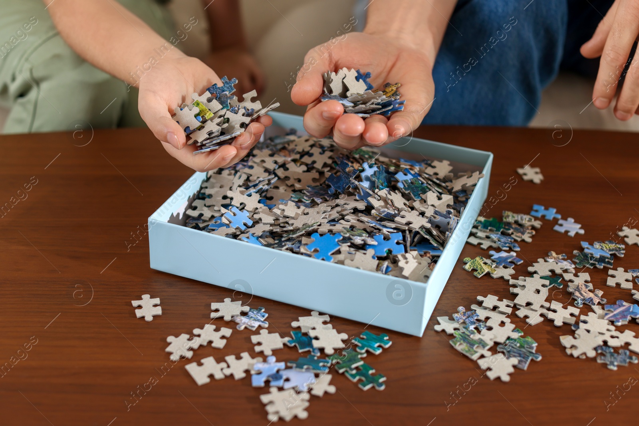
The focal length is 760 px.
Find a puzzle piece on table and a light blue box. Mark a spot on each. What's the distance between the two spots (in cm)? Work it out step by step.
Puzzle piece on table: pixel (206, 370), depth ≈ 54.3 cm
Light blue box: pixel (310, 271), depth ≈ 57.3 cm
Gap across the image ≈ 10.2 cm
Depth gap = 57.3 − 54.3 = 3.0 cm
Straight-line distance = √(gap across the image² + depth gap²) = √(10.2² + 3.0²) = 10.6 cm
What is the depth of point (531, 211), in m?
0.72
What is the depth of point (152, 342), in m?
0.57
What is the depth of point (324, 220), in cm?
62.1
